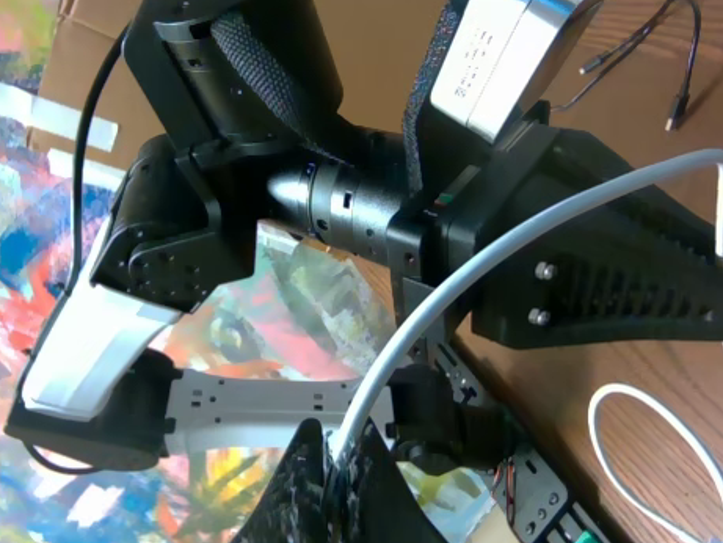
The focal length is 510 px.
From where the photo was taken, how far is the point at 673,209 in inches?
6.55

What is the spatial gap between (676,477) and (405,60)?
741mm

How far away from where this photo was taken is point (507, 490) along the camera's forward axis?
504 mm

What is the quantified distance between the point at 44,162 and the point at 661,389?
0.898 meters

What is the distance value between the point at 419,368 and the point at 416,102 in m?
0.389

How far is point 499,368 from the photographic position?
601 millimetres

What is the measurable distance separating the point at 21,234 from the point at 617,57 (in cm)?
93.0

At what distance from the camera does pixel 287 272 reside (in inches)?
40.60

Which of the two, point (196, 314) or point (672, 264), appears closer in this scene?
point (672, 264)

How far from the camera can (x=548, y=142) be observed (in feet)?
0.600

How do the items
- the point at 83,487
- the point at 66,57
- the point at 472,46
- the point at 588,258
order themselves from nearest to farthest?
the point at 472,46 < the point at 588,258 < the point at 66,57 < the point at 83,487

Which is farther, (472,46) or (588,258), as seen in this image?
(588,258)

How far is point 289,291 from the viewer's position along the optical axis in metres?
1.053

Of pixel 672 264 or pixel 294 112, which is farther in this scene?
pixel 294 112

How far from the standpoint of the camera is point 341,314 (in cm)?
111.7

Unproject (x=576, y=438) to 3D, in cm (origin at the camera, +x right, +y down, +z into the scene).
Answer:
(20.1, 15.7, 49.4)

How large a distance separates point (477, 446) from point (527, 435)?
54 mm

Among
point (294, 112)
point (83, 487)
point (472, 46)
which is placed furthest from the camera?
point (83, 487)

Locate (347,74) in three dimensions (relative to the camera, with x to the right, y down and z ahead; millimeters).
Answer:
(-26, -342, 883)

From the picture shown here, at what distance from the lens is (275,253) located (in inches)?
39.52

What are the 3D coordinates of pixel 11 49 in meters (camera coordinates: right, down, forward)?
(-0.527, -0.335, 0.719)

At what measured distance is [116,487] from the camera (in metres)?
1.136

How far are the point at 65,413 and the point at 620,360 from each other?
46.5 cm
